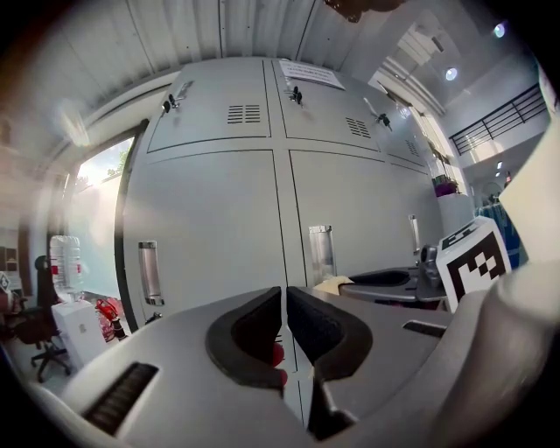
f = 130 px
Q1. How far into the scene is the spot at pixel column 239, row 285, counting from the camera? Give it in meters. Number only.
A1. 0.177

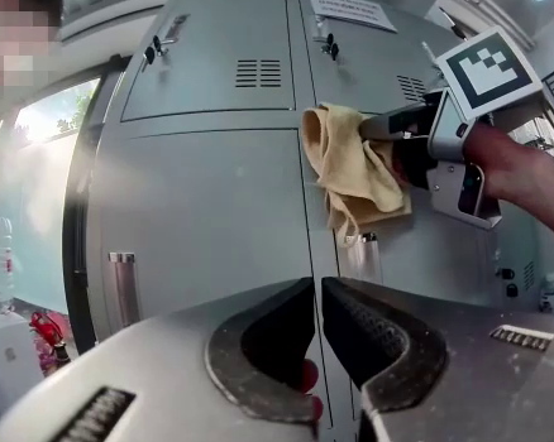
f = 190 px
Q2. How far into the scene is the spot at pixel column 239, row 92, counting from the camera? Give it in meters. Number only.
A2. 0.228

